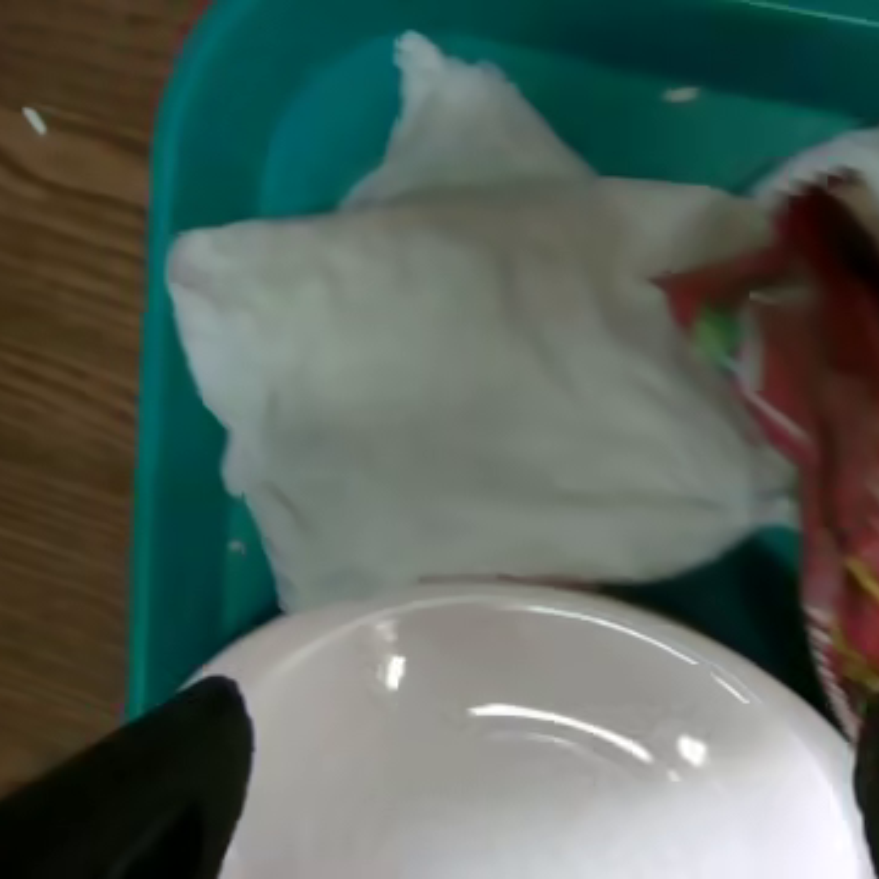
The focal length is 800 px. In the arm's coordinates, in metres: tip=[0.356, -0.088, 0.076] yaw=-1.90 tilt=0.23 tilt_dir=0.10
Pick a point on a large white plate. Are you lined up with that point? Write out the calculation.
Large white plate: pixel (518, 733)
Going straight down, the gripper lands at: (585, 531)
Error right in the image ~ -0.013 m
Error up in the image ~ -0.049 m
Image right, in the arm's axes = (cos(yaw), sin(yaw)) = (cos(-1.90), sin(-1.90)) = (-0.323, -0.946)
Image up, in the arm's axes = (-sin(yaw), cos(yaw)) = (0.946, -0.323)
Move = error right * image right + error up * image up = -0.013 * (-0.323, -0.946) + (-0.049) * (0.946, -0.323) = (-0.042, 0.028) m
Target = tip + move = (0.356, -0.088) + (-0.042, 0.028) = (0.314, -0.060) m
Distance to move = sqrt((-0.042)**2 + 0.028**2) = 0.050 m
Lined up (within 0.02 m)? 0.050 >= 0.02, so no
